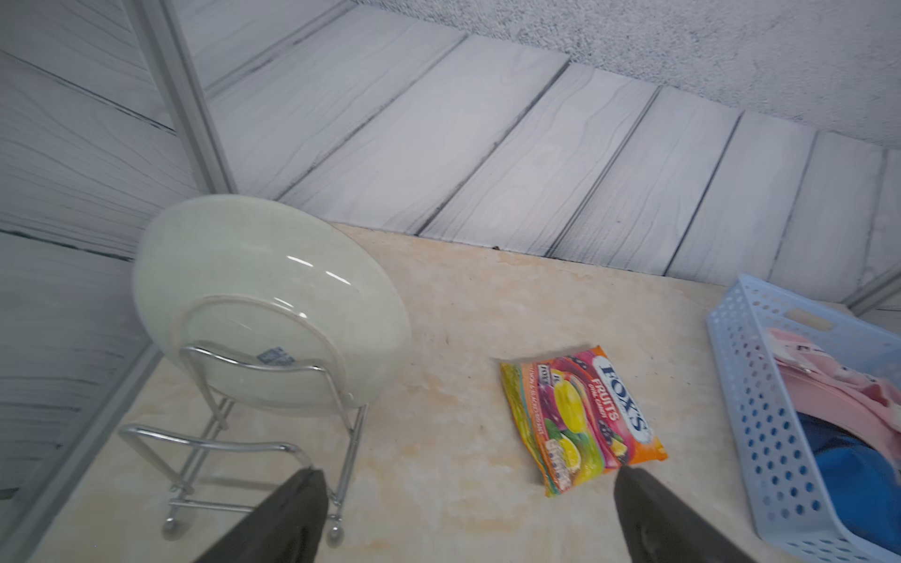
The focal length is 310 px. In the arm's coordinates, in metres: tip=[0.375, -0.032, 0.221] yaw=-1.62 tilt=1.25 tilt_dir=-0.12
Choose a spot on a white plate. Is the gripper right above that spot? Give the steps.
White plate: at (268, 301)
Going straight down, the gripper lands: below the image
Offset right in the image ≈ -0.095 m
Offset up in the image ≈ 0.084 m
Image right, in the arm's axes = (cos(yaw), sin(yaw)) = (cos(-1.62), sin(-1.62)) = (-0.049, -0.999)
Image up, in the arm's axes = (-sin(yaw), cos(yaw)) = (0.999, -0.049)
Move = offset right · image right + offset up · image up = -0.095 · (-0.049, -0.999) + 0.084 · (0.999, -0.049) = (0.089, 0.091) m
Target = tip + move = (0.375, -0.032) + (0.089, 0.091) = (0.464, 0.059) m
Distance to move = √(0.089² + 0.091²) = 0.127 m
Lined up (within 0.02 m)? 0.127 ≥ 0.02, so no
